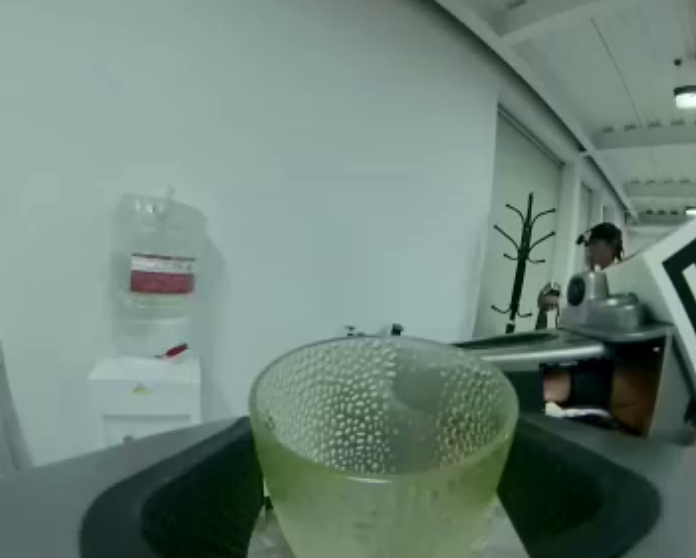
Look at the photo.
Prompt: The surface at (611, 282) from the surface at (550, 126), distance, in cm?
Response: Just about 295.9 centimetres.

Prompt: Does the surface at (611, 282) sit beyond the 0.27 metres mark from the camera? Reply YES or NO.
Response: NO

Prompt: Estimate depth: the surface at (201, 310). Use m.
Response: 1.001 metres or so.

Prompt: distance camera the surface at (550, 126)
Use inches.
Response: Close to 85.0 inches.

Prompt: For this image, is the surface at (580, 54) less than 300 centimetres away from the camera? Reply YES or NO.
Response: YES

